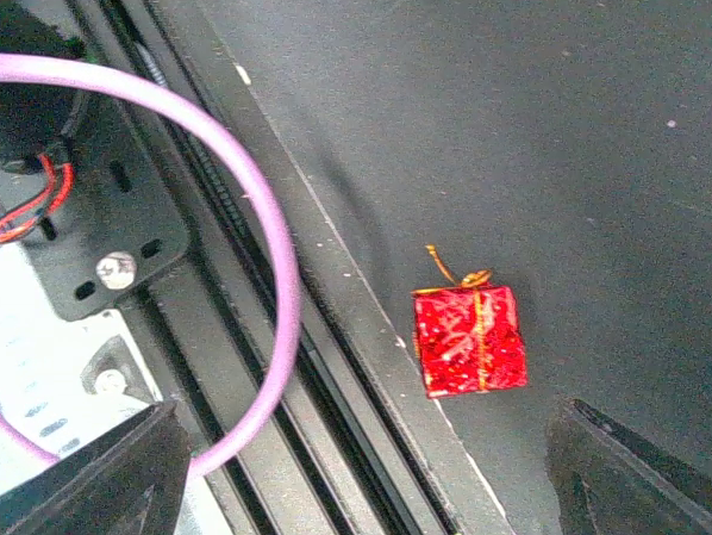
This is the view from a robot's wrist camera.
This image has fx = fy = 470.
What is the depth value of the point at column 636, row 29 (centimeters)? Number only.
19
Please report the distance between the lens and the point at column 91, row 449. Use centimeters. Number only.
7
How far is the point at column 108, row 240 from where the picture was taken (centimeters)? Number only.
20
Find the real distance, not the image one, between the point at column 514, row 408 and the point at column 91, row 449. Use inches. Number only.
6
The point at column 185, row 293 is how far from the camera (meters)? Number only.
0.20
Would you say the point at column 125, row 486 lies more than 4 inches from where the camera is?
No.
